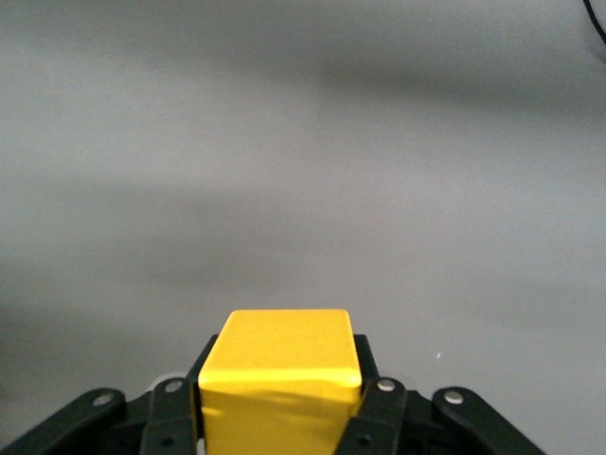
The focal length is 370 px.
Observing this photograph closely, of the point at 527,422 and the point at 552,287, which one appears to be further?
the point at 527,422

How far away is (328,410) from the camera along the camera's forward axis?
11.1 centimetres

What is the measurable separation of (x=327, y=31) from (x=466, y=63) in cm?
15.2

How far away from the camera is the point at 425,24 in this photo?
381 mm

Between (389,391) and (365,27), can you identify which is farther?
(365,27)

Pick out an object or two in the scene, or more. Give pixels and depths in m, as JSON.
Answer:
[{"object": "block", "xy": [281, 380], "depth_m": 0.109}]

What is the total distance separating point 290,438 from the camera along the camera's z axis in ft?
0.369

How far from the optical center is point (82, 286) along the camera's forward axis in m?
0.477

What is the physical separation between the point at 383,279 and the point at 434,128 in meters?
0.186

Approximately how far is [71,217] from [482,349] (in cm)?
54.8

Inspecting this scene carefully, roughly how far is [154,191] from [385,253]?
0.947 feet

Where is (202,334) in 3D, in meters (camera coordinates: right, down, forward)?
(-0.137, 0.139, 0.484)

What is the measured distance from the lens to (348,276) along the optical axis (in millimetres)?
454

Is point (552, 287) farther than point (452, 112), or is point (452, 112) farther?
point (552, 287)

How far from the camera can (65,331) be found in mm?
495

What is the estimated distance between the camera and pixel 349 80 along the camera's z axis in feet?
1.306

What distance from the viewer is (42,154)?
1.429 feet

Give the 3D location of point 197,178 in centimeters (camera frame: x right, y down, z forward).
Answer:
(-12.8, -5.9, 43.3)
